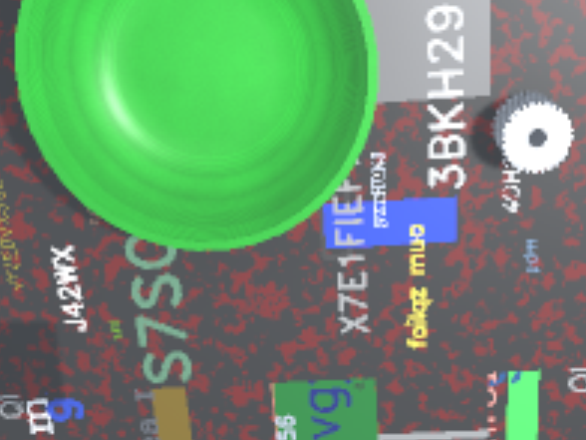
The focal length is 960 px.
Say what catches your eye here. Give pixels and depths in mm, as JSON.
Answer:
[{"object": "bowl", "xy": [195, 64], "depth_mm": 322}, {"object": "gear", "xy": [542, 142], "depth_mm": 309}]

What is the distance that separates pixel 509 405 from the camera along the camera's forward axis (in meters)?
0.355

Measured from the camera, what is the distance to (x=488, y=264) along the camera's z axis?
1.115 ft

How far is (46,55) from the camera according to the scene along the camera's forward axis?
30.8 cm

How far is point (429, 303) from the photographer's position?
345 mm

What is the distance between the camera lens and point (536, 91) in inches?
12.69
